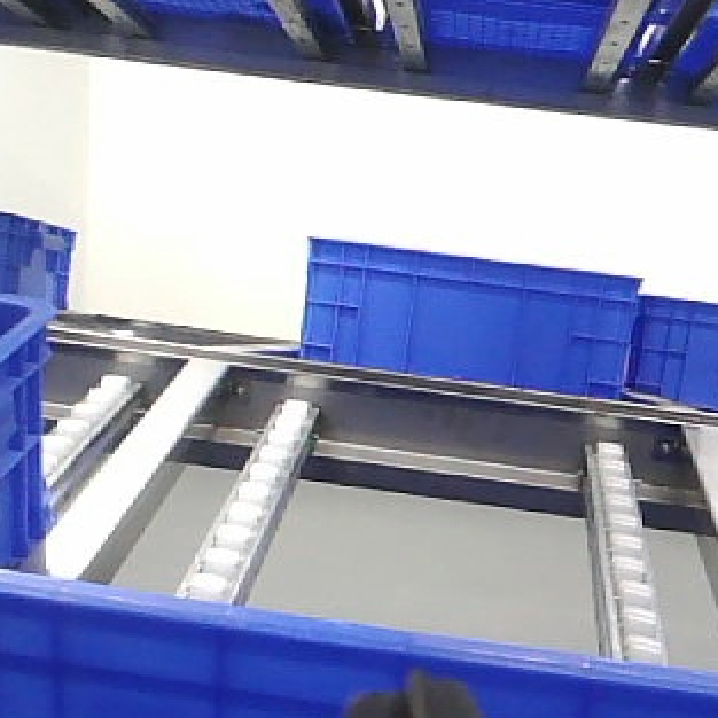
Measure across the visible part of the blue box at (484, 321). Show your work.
Physical span ≈ 42.4 cm
Edge pixels: (306, 299), (629, 339)
Span in pixels = √((629 - 306)² + (339 - 299)²) = 325 px
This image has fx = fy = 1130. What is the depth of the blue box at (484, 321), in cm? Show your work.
Depth = focal length · physical span / span in pixels = 1130 · 42.4 / 325 = 147.4 cm
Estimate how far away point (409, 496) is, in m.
1.098
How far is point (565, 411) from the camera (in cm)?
109.9
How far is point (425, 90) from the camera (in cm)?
198.6
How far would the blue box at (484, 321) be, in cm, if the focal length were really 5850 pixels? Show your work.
Depth = focal length · physical span / span in pixels = 5850 · 42.4 / 325 = 763.2 cm
